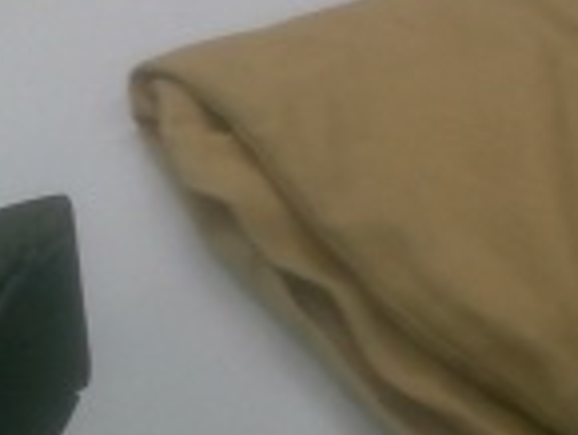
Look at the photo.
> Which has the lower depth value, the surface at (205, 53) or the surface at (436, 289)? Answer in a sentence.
Weighing the surface at (205, 53) against the surface at (436, 289) for camera distance, the nearer is the surface at (436, 289).
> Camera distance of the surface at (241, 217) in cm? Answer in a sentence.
Looking through the camera, the surface at (241, 217) is about 22.8 centimeters away.
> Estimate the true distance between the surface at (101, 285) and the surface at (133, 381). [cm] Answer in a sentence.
The vector from the surface at (101, 285) to the surface at (133, 381) has a length of 3.3 centimeters.
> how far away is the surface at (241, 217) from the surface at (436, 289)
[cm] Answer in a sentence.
From the surface at (436, 289) to the surface at (241, 217) it is 5.7 centimeters.
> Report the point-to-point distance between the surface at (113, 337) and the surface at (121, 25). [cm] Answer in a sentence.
Between the surface at (113, 337) and the surface at (121, 25), the distance is 14.1 centimeters.
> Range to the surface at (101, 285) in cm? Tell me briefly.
The surface at (101, 285) is at a depth of 24.2 centimeters.
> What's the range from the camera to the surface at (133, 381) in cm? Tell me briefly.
The surface at (133, 381) is at a depth of 22.0 centimeters.
